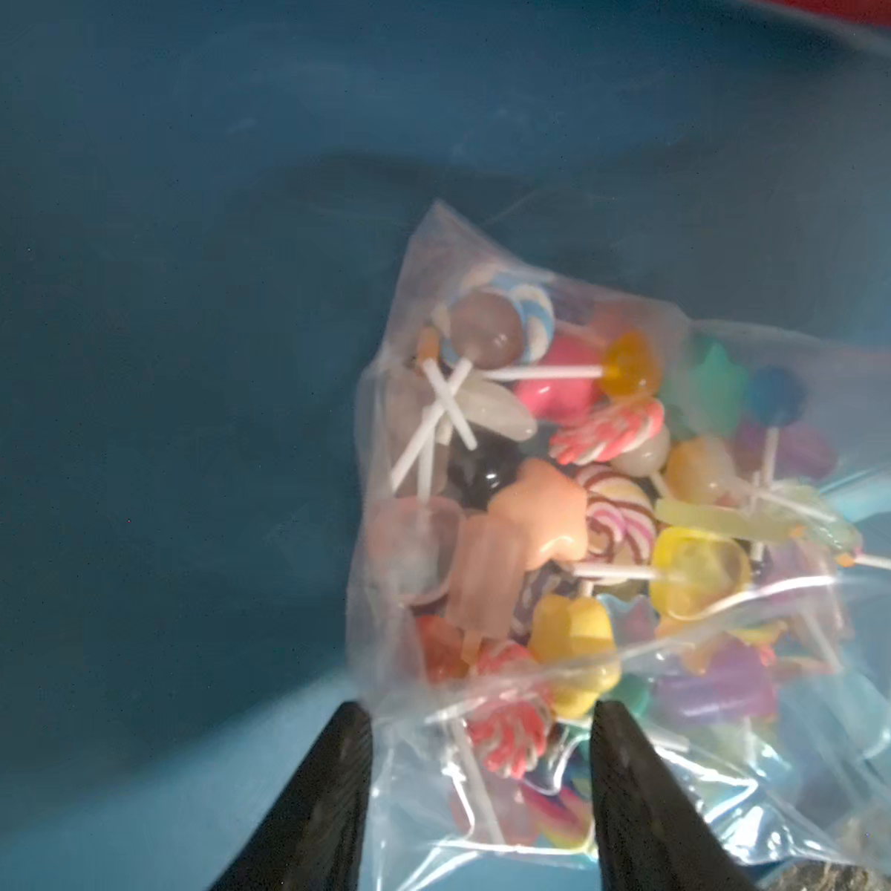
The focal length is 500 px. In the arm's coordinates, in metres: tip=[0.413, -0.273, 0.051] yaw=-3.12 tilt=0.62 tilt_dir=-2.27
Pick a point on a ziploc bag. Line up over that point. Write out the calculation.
Ziploc bag: at (588, 484)
Going straight down, the gripper lands at: (473, 719)
Error right in the picture ~ 0.028 m
Error up in the picture ~ 0.042 m
Picture right, in the arm's axes = (cos(yaw), sin(yaw)) = (cos(-3.12), sin(-3.12)) = (-1.000, -0.022)
Picture up, in the arm's axes = (-sin(yaw), cos(yaw)) = (0.022, -1.000)
Move = error right * picture right + error up * picture up = 0.028 * (-1.000, -0.022) + 0.042 * (0.022, -1.000) = (-0.027, -0.043) m
New position = tip + move = (0.413, -0.273) + (-0.027, -0.043) = (0.386, -0.316) m
Distance to move = sqrt((-0.027)**2 + (-0.043)**2) = 0.051 m
Lined up already (within 0.02 m)? 0.051 >= 0.02, so no
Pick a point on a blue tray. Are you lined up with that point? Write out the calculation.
Blue tray: at (103, 206)
Going straight down, the gripper lands at: (473, 719)
Error right in the picture ~ -0.062 m
Error up in the picture ~ 0.090 m
Picture right, in the arm's axes = (cos(yaw), sin(yaw)) = (cos(-3.12), sin(-3.12)) = (-1.000, -0.022)
Picture up, in the arm's axes = (-sin(yaw), cos(yaw)) = (0.022, -1.000)
Move = error right * picture right + error up * picture up = -0.062 * (-1.000, -0.022) + 0.090 * (0.022, -1.000) = (0.064, -0.089) m
New position = tip + move = (0.413, -0.273) + (0.064, -0.089) = (0.477, -0.362) m
Distance to move = sqrt(0.064**2 + (-0.089)**2) = 0.110 m
Lined up (within 0.02 m)? 0.110 >= 0.02, so no
